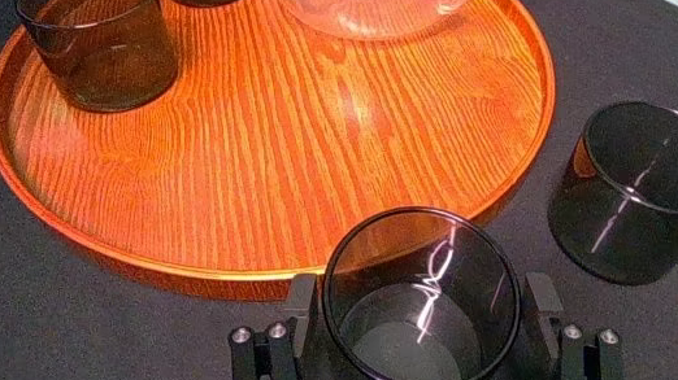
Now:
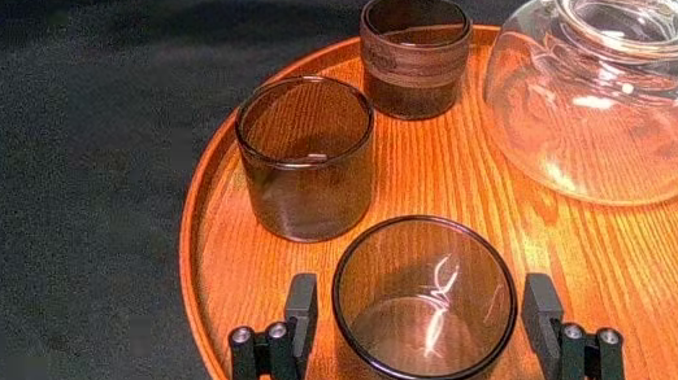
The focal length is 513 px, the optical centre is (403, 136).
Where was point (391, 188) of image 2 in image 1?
[197, 60]
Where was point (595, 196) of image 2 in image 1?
[375, 35]
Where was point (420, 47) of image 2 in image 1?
out of view
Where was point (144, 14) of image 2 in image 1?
out of view
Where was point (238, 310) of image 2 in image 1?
[60, 170]
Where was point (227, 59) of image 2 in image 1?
out of view
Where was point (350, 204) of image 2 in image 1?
[152, 68]
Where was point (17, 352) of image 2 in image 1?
out of view
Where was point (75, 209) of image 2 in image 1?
out of view
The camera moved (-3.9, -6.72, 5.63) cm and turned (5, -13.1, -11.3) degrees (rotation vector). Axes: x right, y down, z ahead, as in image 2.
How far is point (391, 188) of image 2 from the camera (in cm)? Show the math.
Match in image 1: (197, 60)
Lens distortion: small
With the camera's turn undone = (197, 60) rotated by (-5, 13.1, 11.3) degrees = (338, 83)
Parallax in y = 83 - 188 = -105 px
Pixels from centre = 83 - 136 = -53 px
Depth = (focal length * move down - pixels from centre * move ahead) / parallax = (513 * (-6.72) - (-53) * 5.63) / (-105) = (-3447.36 - (-298.39)) / (-105) = -3148.97 / (-105) = 30.0 cm
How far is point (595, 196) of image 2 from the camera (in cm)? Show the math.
Match in image 1: (375, 35)
Lens distortion: small
With the camera's turn undone = (375, 35) rotated by (-5, 13.1, 11.3) degrees = (508, 87)
Parallax in y = 87 - 196 = -109 px
Pixels from centre = 87 - 136 = -49 px
Depth = (focal length * move down - pixels from centre * move ahead) / parallax = (513 * (-6.72) - (-49) * 5.63) / (-109) = (-3447.36 - (-275.87)) / (-109) = -3171.49 / (-109) = 29.1 cm
